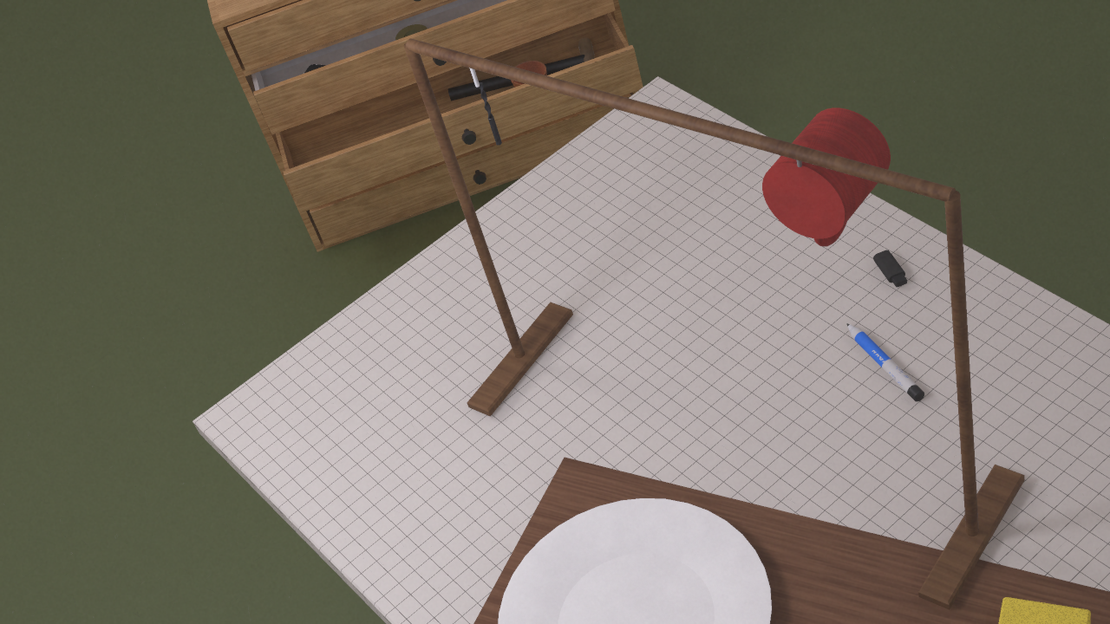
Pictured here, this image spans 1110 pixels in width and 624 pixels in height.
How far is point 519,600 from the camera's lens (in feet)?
5.128

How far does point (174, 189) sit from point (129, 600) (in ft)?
3.614

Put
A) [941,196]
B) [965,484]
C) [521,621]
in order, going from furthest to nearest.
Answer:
[521,621] → [965,484] → [941,196]

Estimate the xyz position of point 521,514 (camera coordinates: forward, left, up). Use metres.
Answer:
(1.654, 0.034, -0.205)

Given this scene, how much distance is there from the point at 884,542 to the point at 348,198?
198.0cm

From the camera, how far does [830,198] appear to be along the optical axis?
1.285m

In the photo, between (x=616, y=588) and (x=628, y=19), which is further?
(x=628, y=19)

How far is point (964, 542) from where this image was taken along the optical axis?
4.933ft

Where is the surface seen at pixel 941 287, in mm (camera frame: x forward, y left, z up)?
(1737, -410, 26)

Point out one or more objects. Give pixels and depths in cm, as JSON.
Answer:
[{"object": "plug", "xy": [891, 268], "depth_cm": 175.6}]

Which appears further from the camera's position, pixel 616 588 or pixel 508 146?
pixel 508 146

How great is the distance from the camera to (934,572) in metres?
1.489

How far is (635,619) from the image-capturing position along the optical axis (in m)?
1.534

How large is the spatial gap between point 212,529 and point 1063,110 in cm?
181.5

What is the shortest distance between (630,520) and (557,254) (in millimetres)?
410

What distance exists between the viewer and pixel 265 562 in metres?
2.875

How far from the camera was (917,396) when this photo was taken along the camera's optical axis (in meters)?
1.634

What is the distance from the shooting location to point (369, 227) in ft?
11.109
